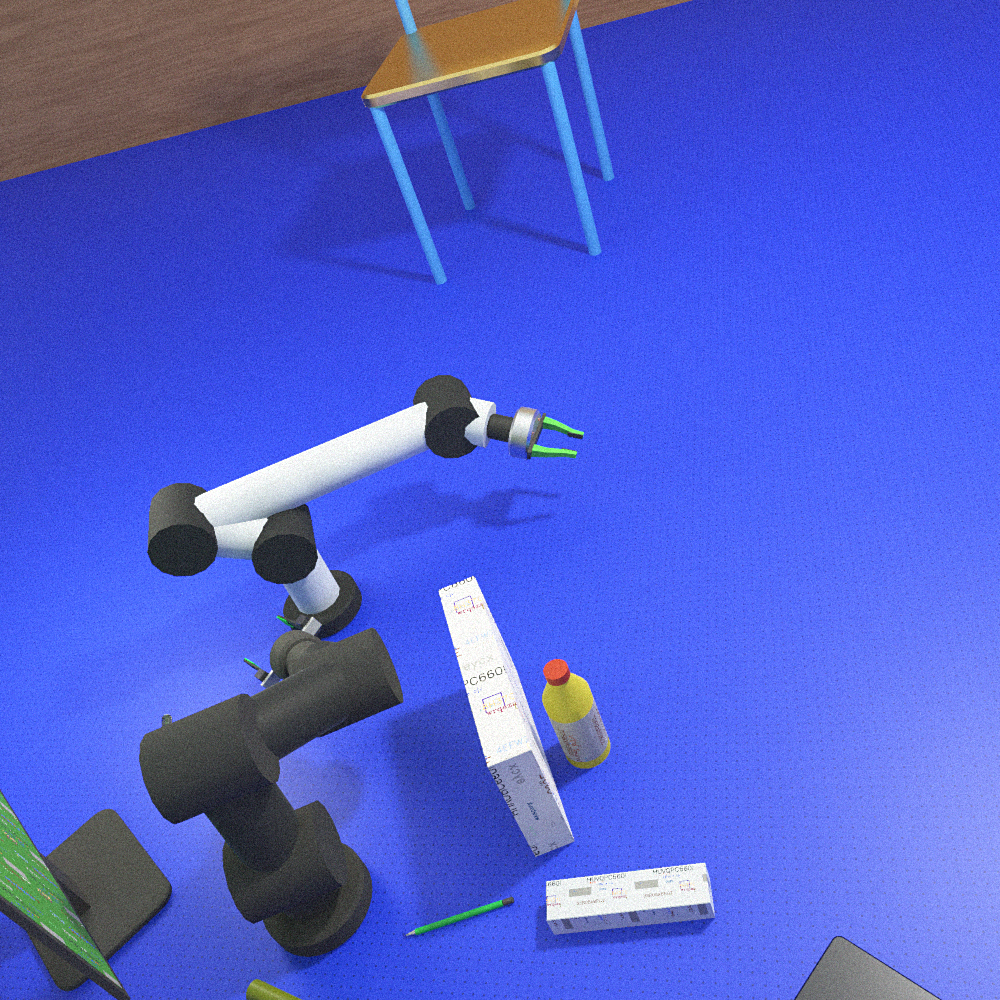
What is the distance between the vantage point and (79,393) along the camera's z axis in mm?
2467

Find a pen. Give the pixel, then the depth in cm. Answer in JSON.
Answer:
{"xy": [461, 916], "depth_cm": 112.1}

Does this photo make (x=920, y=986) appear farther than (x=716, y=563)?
No

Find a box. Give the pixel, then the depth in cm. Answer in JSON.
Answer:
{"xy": [504, 719], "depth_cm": 107.4}

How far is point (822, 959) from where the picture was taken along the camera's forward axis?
971 mm

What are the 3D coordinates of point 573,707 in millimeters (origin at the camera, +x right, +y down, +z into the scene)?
(87, 246, 1151)

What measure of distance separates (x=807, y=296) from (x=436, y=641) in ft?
3.229

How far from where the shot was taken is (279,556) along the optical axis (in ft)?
4.706

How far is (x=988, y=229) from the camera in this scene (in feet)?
6.023

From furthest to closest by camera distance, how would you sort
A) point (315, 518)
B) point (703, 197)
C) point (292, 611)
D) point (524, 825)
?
point (703, 197)
point (315, 518)
point (292, 611)
point (524, 825)

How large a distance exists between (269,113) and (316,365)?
2113mm

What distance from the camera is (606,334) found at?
1.954 meters

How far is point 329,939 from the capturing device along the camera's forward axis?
1127 millimetres

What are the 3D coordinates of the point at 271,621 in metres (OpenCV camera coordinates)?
(-0.378, 0.201, 1.608)

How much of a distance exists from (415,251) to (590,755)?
5.407 feet

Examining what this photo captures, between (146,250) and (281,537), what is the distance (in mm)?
2057

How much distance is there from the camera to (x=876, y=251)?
74.45 inches

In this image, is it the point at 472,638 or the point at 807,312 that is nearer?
the point at 472,638

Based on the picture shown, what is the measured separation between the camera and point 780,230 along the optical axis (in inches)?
80.88
